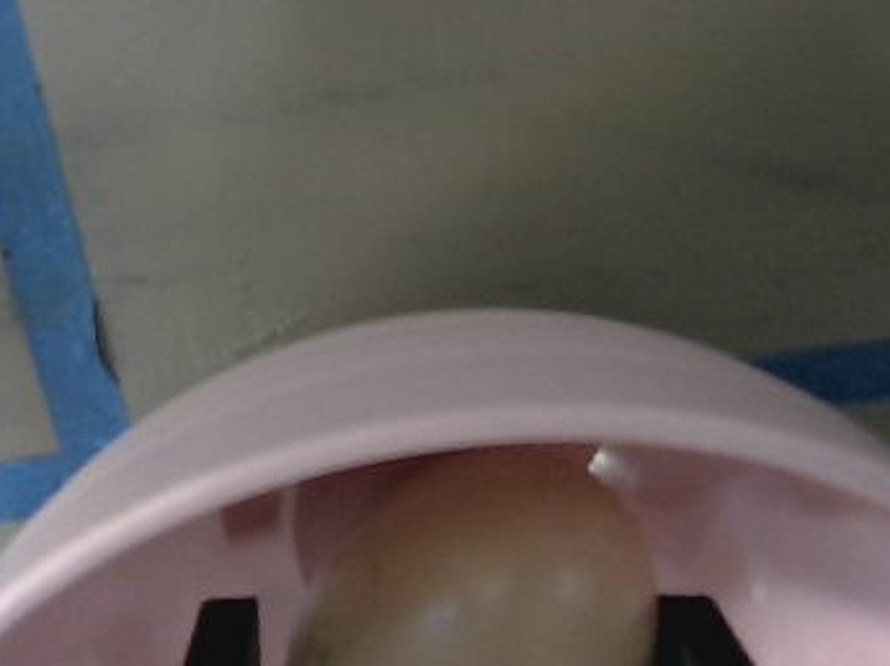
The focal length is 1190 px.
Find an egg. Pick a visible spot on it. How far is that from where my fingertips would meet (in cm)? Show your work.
Where the fingertips would meet: at (455, 665), depth: about 16.0 cm
Egg: at (473, 644), depth: about 14.1 cm
Ahead = object depth - fingertip depth = 14.1 - 16.0 = -1.9 cm
Right of the fingertips: about 0.1 cm
Down from the fingertips: about -1.0 cm
Straight-line distance = sqrt(ahead^2 + right^2 + down^2) = sqrt((-1.9)^2 + 0.1^2 + (-1.0)^2) = 2.1 cm
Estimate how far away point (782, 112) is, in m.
0.146
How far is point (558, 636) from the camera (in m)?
0.141
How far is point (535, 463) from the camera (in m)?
0.149
